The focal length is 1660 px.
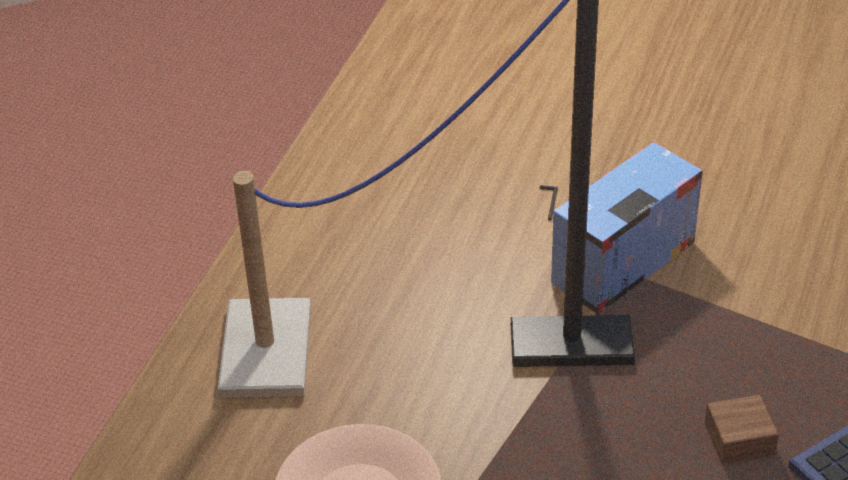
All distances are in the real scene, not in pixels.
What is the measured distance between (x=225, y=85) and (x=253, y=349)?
179.4 centimetres

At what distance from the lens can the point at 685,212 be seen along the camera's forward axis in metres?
1.62

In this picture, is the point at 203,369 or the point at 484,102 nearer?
the point at 203,369

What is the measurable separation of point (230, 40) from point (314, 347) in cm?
191.3

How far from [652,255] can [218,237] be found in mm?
1467

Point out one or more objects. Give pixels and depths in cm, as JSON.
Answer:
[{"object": "box", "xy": [631, 224], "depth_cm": 155.0}]

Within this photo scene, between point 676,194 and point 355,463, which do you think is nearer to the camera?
point 355,463

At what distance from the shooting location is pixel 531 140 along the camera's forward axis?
178.9cm

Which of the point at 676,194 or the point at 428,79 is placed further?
the point at 428,79

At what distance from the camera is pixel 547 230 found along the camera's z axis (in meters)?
1.68

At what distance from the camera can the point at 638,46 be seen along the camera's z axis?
190.9 centimetres

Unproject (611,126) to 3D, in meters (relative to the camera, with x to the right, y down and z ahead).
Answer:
(0.204, -0.124, 1.803)

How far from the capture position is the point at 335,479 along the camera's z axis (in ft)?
4.75

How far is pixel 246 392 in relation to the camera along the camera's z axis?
1520 mm

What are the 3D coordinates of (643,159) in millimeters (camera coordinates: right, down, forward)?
(214, -78, 1612)

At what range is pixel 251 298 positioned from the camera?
59.48 inches

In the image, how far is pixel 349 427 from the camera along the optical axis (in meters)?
1.47

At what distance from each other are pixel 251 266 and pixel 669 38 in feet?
2.20
